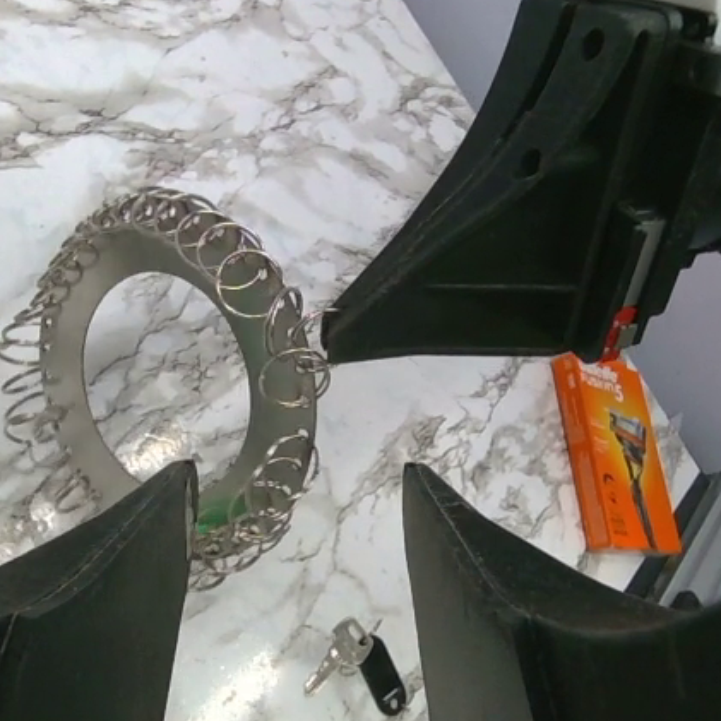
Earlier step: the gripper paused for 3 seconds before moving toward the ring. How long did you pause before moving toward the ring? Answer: I paused for 3 seconds.
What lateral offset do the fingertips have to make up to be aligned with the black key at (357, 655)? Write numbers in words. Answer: one inch to the right
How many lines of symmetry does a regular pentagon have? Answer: A regular pentagon has five lines of symmetry.
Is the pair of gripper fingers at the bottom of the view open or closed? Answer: The two fingers at the bottom are spread open.
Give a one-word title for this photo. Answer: Gripping
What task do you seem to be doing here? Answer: I seem to be handling a ring-shaped object edged with wire coils on a marbled surface.
